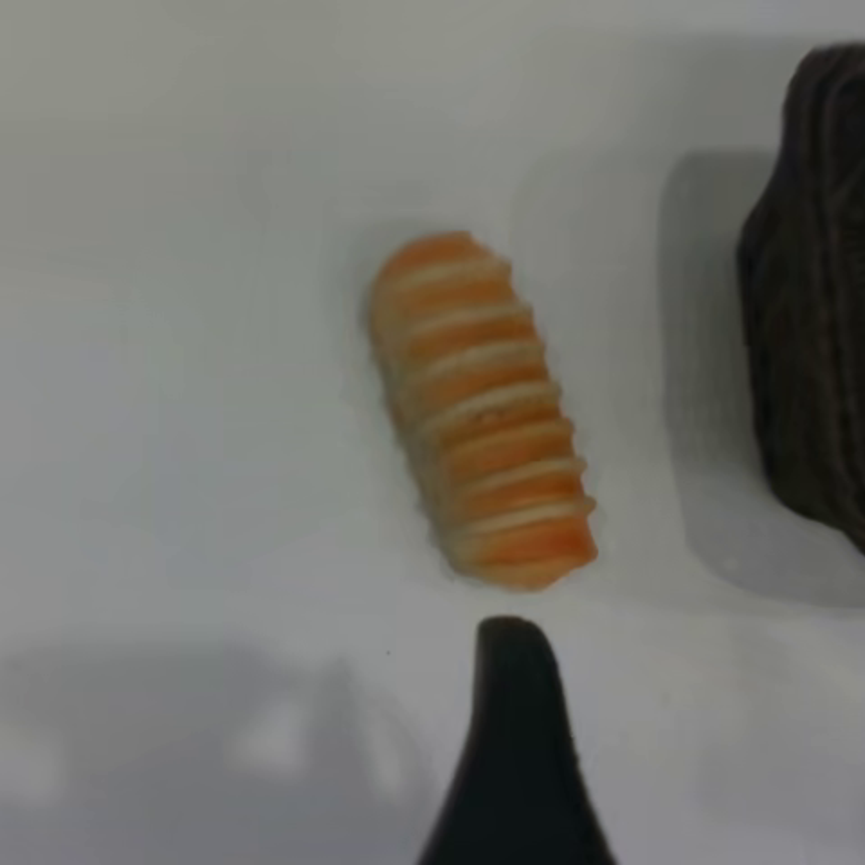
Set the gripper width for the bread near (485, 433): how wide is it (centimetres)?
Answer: around 6.5 centimetres
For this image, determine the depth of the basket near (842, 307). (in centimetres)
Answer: around 37.8 centimetres
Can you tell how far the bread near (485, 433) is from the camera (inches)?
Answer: around 16.2 inches
